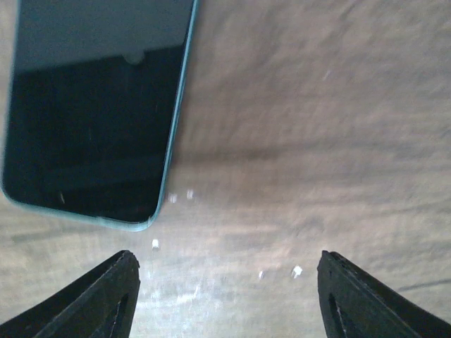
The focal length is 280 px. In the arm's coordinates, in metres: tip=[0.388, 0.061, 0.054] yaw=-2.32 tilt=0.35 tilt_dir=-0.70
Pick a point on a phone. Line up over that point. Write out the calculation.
Phone: pixel (99, 68)
Spot straight below the gripper: (229, 233)
Gap right in the image ≈ -0.056 m
Gap up in the image ≈ 0.075 m
Image right, in the arm's axes = (cos(yaw), sin(yaw)) = (cos(-2.32), sin(-2.32)) = (-0.681, -0.732)
Image up, in the arm's axes = (-sin(yaw), cos(yaw)) = (0.732, -0.681)
Move = gap right × image right + gap up × image up = -0.056 × (-0.681, -0.732) + 0.075 × (0.732, -0.681) = (0.093, -0.010) m
New position = tip + move = (0.388, 0.061) + (0.093, -0.010) = (0.481, 0.051) m
Length of the move = √(0.093² + (-0.010)²) = 0.094 m
Lined up before moving (within 0.02 m)? 0.094 ≥ 0.02, so no
